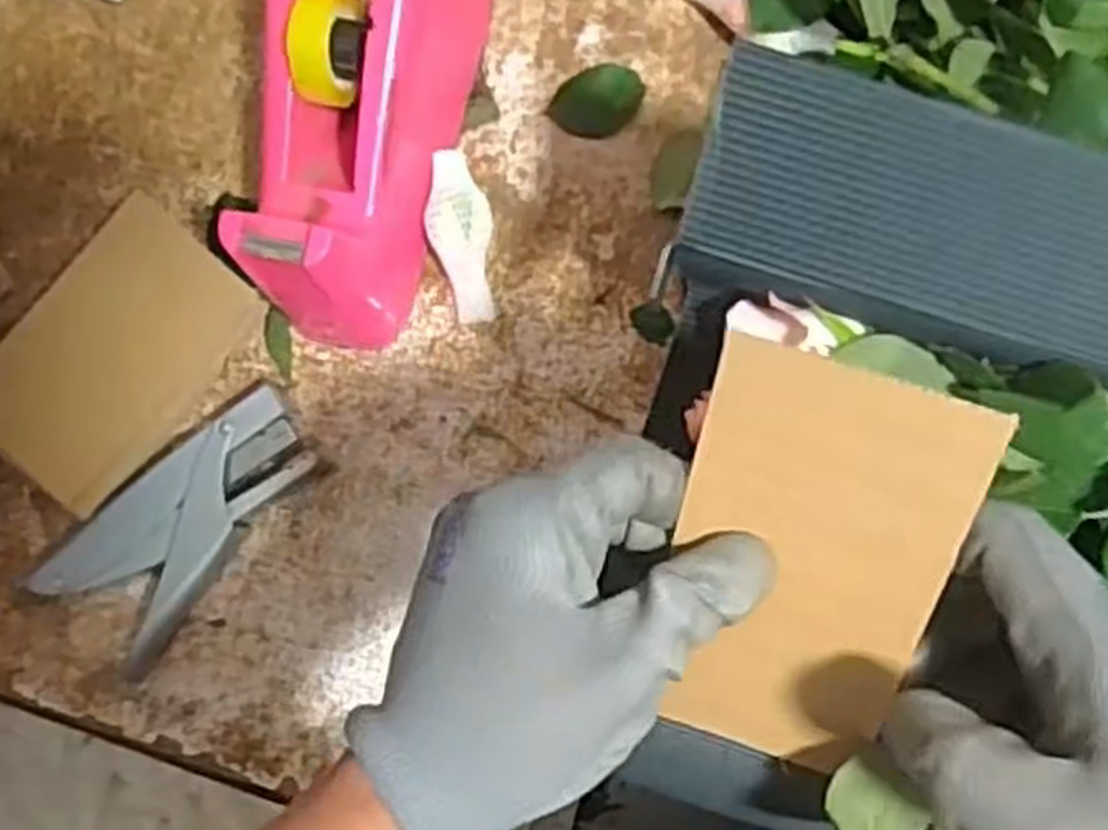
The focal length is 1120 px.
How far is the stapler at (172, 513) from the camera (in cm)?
54.6
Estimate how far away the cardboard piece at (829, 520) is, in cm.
33.1
